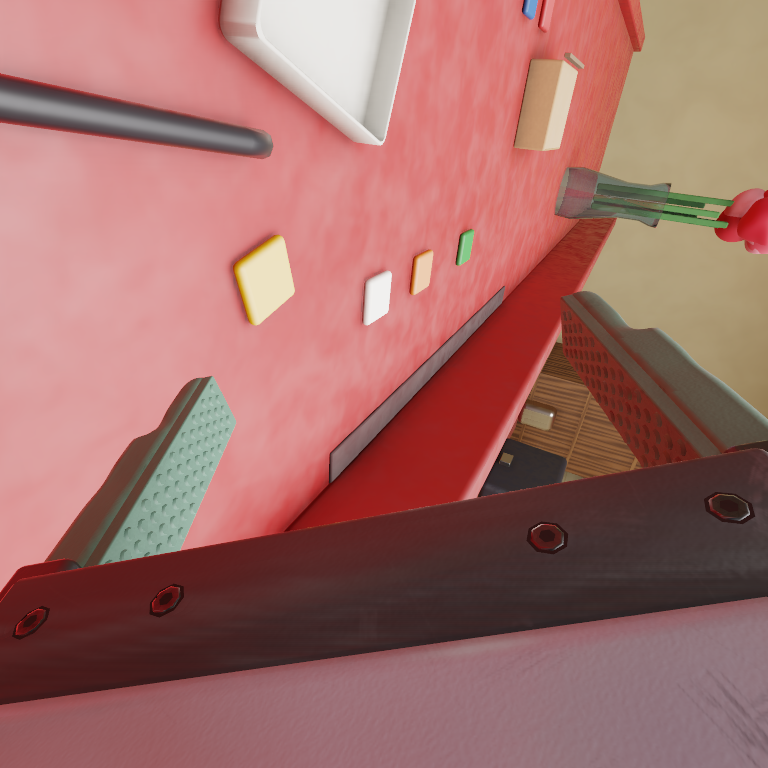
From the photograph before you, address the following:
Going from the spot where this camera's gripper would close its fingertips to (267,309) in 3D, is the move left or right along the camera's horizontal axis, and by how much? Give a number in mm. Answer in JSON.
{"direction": "left", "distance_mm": 84}

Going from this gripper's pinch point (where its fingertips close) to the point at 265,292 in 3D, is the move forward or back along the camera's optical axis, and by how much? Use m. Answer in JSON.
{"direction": "forward", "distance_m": 0.179}

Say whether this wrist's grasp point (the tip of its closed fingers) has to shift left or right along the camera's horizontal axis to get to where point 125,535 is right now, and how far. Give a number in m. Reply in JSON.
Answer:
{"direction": "left", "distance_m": 0.055}

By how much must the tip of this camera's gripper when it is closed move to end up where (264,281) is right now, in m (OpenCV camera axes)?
(-0.083, -0.065, 0.174)

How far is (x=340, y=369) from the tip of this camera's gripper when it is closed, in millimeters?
342

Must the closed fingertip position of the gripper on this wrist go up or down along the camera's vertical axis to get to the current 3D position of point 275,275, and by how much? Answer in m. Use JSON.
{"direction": "up", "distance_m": 0.071}

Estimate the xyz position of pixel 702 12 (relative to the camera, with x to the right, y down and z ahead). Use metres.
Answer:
(2.066, -2.410, 3.061)

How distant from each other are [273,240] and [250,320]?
0.058 metres

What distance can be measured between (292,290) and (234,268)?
0.060 meters

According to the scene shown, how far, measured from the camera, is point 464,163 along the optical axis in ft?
2.091

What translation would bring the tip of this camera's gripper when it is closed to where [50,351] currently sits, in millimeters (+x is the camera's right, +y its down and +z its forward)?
(-157, -9, 68)

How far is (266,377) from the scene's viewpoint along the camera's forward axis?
0.379 meters

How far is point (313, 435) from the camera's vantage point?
1.579 feet

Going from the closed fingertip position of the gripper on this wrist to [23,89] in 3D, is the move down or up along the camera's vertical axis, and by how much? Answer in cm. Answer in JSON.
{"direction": "up", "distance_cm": 10.0}

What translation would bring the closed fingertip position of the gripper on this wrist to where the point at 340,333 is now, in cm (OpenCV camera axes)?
(-4.4, -4.4, 31.6)

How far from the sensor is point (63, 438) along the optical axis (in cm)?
24.0

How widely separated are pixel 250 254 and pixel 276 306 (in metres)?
0.046

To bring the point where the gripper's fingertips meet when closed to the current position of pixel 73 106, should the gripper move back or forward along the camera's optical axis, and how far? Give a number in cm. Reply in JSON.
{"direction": "forward", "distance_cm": 3.3}

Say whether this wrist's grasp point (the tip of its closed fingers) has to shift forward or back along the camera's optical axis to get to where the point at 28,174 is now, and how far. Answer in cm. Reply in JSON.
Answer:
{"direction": "forward", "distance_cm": 3.9}

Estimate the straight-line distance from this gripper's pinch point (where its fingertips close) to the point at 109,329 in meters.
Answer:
0.171
